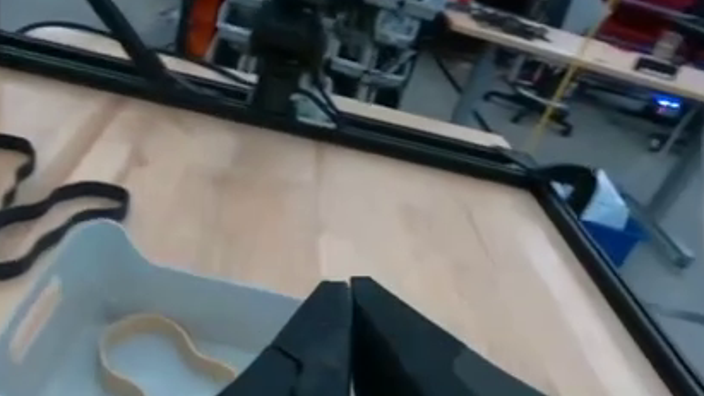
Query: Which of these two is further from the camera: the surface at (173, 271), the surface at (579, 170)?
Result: The surface at (579, 170).
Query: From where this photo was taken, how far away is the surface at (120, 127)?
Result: Around 57.7 cm.
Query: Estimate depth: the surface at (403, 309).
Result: Around 8.8 cm.
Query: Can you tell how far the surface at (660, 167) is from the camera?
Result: Around 364.1 cm.
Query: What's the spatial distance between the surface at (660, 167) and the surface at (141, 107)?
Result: Around 369.2 cm.
